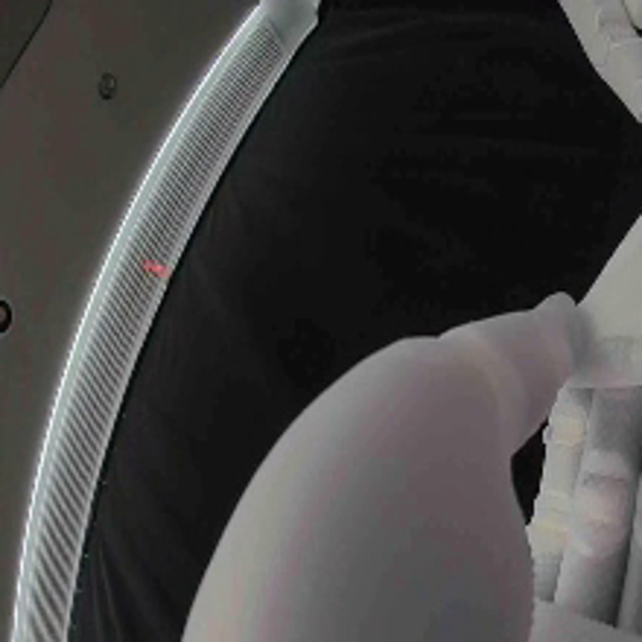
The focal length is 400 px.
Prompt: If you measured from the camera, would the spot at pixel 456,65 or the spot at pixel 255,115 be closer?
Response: the spot at pixel 456,65

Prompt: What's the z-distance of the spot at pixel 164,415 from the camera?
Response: 117 cm

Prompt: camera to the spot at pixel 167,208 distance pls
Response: 133 cm

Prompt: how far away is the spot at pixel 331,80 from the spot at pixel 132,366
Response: 97 cm

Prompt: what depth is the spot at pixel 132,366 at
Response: 135 cm

